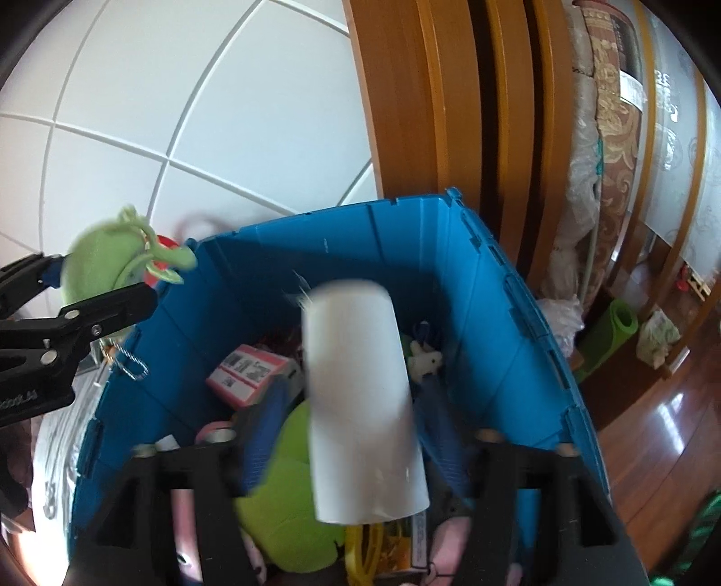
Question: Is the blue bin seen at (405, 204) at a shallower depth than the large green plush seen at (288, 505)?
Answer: No

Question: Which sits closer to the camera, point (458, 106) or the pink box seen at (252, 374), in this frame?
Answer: The pink box seen at (252, 374)

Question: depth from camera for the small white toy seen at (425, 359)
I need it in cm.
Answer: Roughly 39.2 cm

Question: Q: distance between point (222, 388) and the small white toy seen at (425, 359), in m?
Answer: Roughly 0.278 m

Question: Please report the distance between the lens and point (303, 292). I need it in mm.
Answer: Roughly 428 mm

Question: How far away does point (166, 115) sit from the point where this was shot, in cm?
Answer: Roughly 35.7 cm

